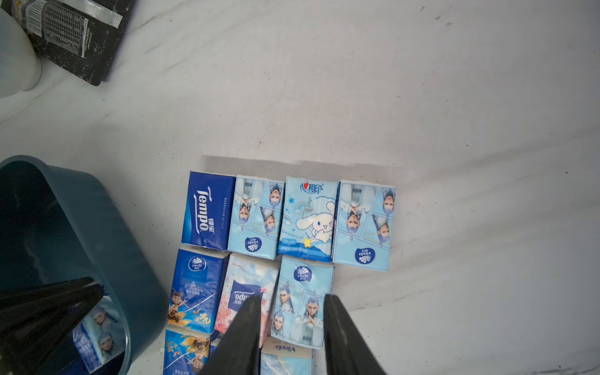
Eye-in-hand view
**Question:** in the picture how much farther away pixel <176, 117> is than pixel <433, 357>
No need to be exact.
**Answer:** 6cm

**Question:** How far is pixel <156, 257> away from pixel <303, 195>? No need to be exact.
**Answer:** 20cm

**Question:** Between pixel <61, 292> and pixel <156, 257>, which is at greater depth?
**Answer:** pixel <156, 257>

**Question:** how far apart pixel <207, 96> and pixel <61, 292>
No need to be exact.
**Answer:** 22cm

